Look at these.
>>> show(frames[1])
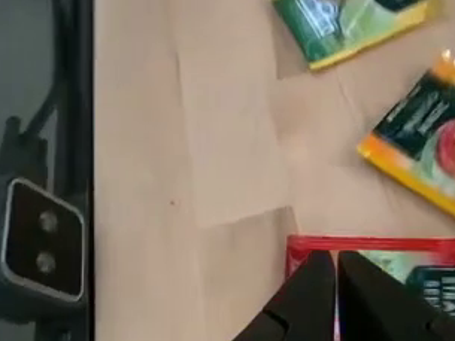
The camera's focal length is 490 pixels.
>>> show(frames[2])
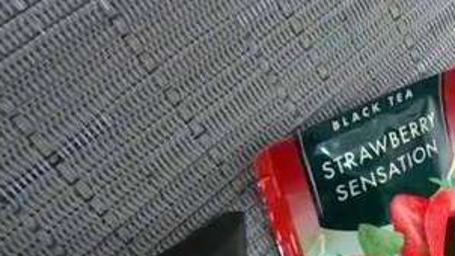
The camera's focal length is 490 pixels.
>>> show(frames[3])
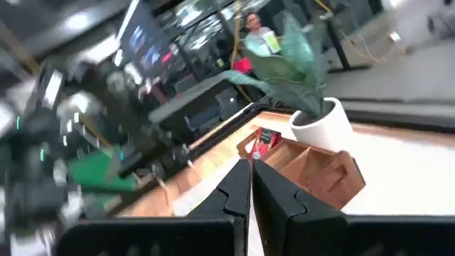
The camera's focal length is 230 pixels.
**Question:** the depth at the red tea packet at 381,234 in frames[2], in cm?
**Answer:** 11.6

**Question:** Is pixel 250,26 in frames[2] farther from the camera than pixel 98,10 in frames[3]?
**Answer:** No

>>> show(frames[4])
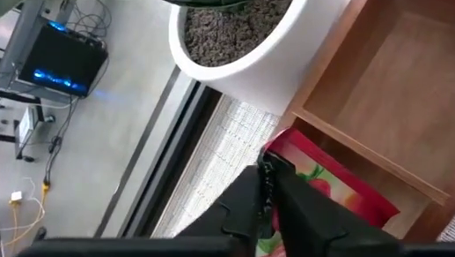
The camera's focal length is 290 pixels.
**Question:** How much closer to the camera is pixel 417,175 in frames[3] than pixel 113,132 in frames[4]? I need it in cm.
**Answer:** 190.8

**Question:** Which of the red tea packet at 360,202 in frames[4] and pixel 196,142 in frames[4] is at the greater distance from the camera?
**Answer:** pixel 196,142 in frames[4]

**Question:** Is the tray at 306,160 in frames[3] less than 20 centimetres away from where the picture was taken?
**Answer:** No

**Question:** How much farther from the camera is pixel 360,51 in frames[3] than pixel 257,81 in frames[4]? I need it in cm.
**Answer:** 338.1

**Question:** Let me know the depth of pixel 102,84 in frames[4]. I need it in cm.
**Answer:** 247.9

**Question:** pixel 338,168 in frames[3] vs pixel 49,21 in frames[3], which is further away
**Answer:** pixel 49,21 in frames[3]

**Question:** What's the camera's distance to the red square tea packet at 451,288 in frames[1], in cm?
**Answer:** 16.6

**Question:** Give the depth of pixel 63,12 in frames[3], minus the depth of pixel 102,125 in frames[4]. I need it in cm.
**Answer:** 98.5

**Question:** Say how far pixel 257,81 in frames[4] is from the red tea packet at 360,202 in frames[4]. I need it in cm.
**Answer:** 7.2

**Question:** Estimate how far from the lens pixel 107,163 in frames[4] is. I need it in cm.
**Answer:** 214.7

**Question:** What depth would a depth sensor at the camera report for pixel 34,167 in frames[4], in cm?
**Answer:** 306.9

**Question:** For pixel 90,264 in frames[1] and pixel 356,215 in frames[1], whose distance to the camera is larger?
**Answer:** pixel 90,264 in frames[1]

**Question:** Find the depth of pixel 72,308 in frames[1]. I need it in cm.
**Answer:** 20.4

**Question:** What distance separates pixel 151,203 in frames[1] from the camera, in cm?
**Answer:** 23.5

